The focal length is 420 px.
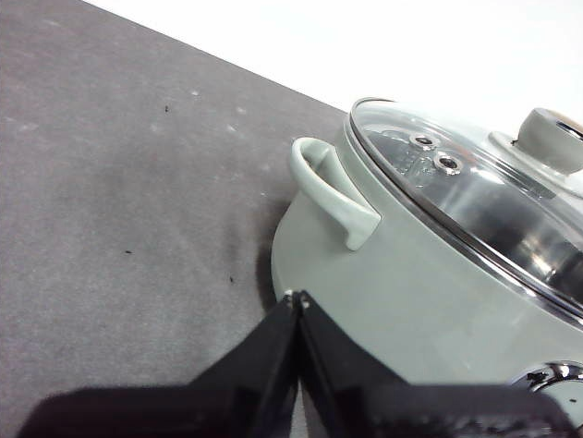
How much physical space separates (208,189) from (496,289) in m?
0.27

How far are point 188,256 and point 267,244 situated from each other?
7.7 centimetres

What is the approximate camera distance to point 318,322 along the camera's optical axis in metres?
0.11

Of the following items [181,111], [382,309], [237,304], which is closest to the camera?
[382,309]

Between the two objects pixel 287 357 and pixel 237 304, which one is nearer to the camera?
pixel 287 357

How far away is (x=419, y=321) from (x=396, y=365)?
29 mm

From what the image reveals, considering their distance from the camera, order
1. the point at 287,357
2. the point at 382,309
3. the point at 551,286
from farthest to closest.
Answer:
the point at 382,309 → the point at 551,286 → the point at 287,357

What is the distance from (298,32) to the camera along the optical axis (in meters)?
0.70

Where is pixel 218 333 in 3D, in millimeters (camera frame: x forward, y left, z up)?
(265, 46, -72)

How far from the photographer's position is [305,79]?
753 millimetres

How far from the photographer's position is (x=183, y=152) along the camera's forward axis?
41.8 cm

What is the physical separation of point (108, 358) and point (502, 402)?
0.21 m

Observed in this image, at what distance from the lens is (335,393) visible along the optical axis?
7.2 cm

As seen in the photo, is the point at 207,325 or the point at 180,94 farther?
the point at 180,94

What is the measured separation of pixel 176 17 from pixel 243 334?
574 mm

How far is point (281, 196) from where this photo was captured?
436mm

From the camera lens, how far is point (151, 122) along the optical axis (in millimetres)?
436

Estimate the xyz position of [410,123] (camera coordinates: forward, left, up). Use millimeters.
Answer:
(326, -93, 74)

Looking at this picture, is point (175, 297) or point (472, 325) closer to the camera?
point (472, 325)

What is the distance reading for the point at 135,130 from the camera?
0.41m

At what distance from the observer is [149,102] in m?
0.47

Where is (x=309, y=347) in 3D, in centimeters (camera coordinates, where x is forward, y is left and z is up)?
(9.6, -0.4, -2.9)

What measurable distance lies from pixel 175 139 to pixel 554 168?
0.33 m
